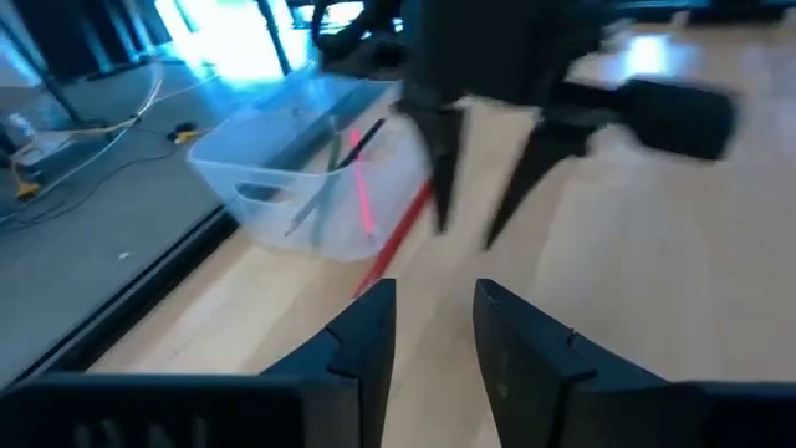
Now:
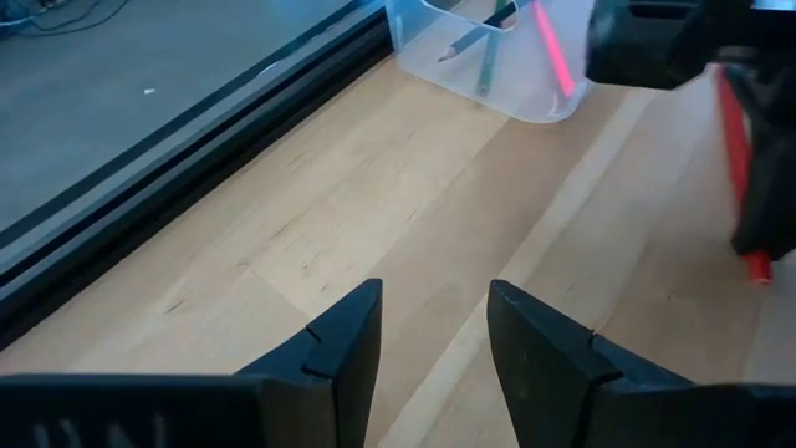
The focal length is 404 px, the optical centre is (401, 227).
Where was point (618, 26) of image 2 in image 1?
moved
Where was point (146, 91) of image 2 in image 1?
[121, 255]
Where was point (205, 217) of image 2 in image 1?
[115, 359]
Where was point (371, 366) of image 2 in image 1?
on the gripper
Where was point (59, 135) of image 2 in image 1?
[37, 316]
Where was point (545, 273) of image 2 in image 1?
hidden
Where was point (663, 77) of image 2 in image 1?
moved
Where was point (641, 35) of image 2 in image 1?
moved
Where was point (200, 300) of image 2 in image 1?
hidden
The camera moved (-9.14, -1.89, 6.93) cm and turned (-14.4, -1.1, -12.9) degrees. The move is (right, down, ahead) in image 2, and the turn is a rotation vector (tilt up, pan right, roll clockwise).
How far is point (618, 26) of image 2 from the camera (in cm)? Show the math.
Same point in image 1: it moved, so can't triangulate
Depth ≈ 13.2 cm
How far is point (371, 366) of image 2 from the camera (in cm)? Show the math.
Same point in image 1: it moves with the camera, so can't triangulate
Depth ≈ 8.4 cm
